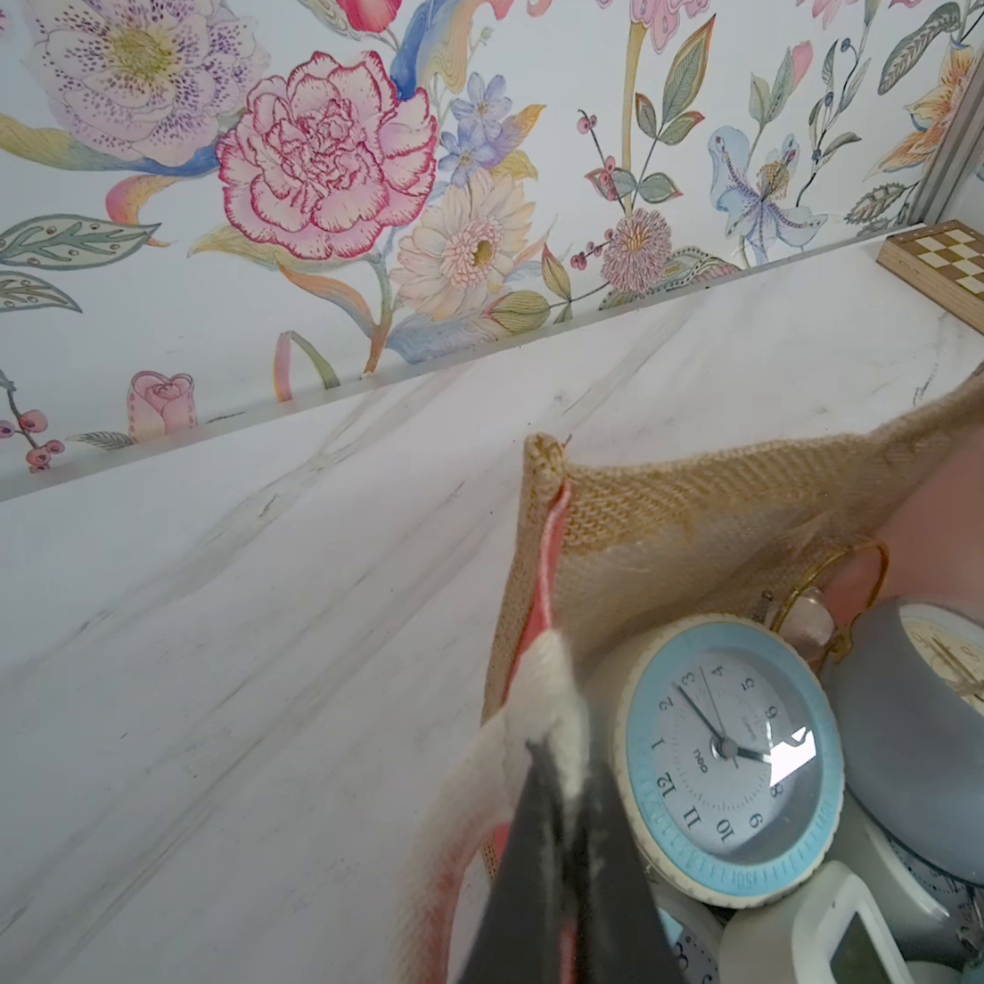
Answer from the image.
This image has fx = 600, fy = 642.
The forward offset of the blue-rimmed clock from the gripper's fingertips along the tool axis is 7.0cm.
Compared with the fingertips, the blue-rimmed clock sits off to the side by 4.9cm right.
